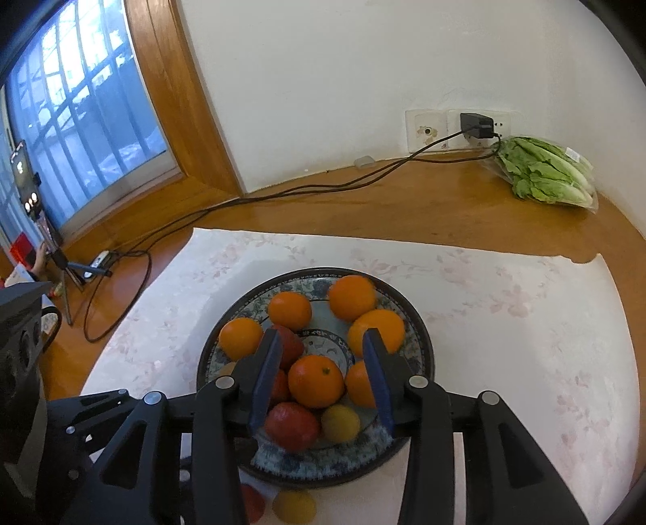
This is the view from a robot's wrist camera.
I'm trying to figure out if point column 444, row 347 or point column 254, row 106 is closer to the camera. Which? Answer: It's point column 444, row 347.
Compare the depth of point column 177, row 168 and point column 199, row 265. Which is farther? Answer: Point column 177, row 168 is farther.
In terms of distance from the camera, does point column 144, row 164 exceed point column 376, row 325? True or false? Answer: true
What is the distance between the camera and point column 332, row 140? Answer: Roughly 411 mm.
